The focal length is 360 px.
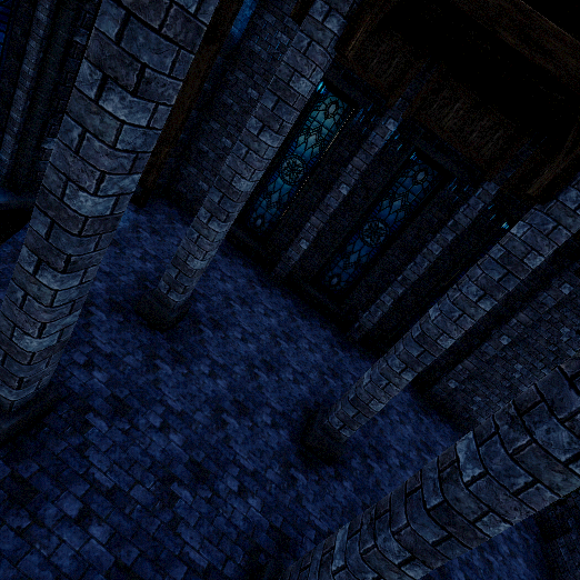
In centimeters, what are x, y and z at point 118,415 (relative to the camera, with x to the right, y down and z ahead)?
(-247, 178, 515)

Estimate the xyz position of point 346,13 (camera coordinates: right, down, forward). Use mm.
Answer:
(707, -3505, 4423)

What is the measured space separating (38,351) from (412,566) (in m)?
3.91

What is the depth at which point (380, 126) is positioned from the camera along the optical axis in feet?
29.3

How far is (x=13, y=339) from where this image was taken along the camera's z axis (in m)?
3.43

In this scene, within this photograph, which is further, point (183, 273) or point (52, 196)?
point (183, 273)

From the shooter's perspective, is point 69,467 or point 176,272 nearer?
point 69,467

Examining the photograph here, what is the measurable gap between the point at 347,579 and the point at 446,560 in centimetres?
93

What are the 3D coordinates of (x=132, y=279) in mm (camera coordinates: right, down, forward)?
(-3319, -236, 7486)

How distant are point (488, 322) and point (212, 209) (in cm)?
833

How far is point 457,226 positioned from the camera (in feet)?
30.1

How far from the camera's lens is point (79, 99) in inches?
97.0

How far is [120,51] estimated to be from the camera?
2279 millimetres

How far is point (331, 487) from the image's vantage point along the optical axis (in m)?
6.41

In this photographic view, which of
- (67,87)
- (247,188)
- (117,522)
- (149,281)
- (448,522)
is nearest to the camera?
(448,522)

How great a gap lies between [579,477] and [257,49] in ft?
34.8

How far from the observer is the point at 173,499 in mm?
4737

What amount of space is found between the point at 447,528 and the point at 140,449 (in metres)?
3.96

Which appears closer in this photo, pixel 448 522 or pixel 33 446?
pixel 448 522

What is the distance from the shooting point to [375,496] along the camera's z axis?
6850 millimetres

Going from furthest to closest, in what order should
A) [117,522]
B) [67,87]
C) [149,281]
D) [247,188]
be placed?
[149,281]
[67,87]
[247,188]
[117,522]

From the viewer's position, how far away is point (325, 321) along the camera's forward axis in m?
11.2

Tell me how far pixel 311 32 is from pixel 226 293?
237 inches
